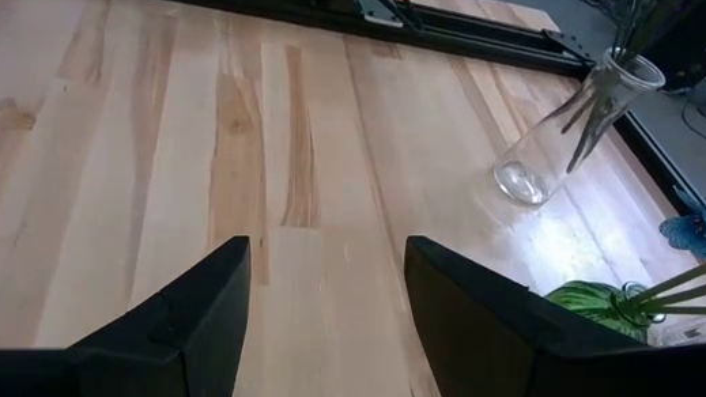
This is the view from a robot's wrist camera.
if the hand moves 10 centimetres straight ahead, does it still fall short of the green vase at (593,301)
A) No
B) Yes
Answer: B
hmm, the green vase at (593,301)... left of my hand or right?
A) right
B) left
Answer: A
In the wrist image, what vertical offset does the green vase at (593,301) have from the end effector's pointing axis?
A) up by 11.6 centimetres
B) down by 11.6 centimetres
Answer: B
